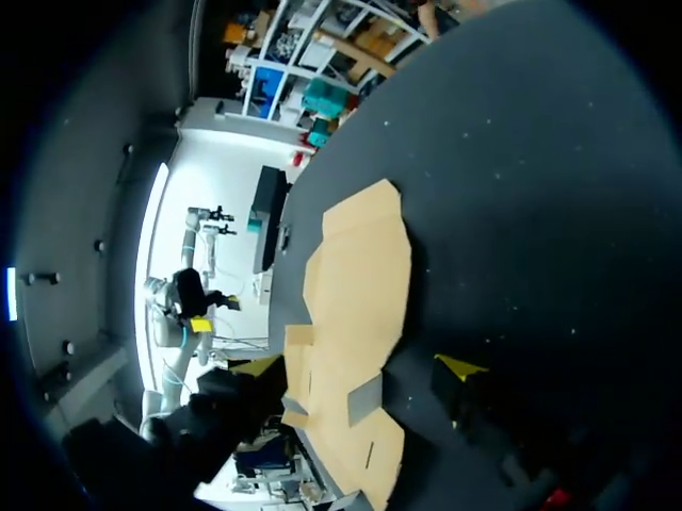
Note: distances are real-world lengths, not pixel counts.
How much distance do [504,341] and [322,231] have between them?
32.8cm

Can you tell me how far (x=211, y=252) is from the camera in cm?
196.4

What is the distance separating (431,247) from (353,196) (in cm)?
13.9

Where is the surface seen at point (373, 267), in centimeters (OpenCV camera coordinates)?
(1.7, -0.6, 22.0)

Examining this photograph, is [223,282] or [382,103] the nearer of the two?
[382,103]

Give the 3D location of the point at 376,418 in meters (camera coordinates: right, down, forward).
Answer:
(0.019, 0.140, 0.182)

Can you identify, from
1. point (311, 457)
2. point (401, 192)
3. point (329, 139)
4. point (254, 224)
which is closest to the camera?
point (401, 192)

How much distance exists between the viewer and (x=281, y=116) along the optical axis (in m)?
2.517

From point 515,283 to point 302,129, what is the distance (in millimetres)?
3738

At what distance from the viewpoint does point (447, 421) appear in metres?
0.119

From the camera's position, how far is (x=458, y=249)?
136mm

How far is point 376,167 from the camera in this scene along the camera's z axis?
24.3 centimetres

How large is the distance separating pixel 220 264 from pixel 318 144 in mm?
2129

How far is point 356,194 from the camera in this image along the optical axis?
25.5cm

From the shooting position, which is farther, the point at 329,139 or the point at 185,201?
the point at 185,201

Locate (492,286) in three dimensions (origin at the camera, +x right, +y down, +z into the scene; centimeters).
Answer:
(7.8, 0.8, 11.1)

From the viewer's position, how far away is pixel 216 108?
2218 mm

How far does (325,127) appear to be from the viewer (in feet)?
7.691

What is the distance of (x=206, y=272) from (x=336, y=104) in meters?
2.332

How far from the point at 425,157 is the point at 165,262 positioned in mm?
3514

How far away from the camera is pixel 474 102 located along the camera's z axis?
12.0 centimetres

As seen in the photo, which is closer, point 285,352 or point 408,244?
point 408,244

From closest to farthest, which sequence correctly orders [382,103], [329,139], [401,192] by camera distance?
[401,192], [382,103], [329,139]
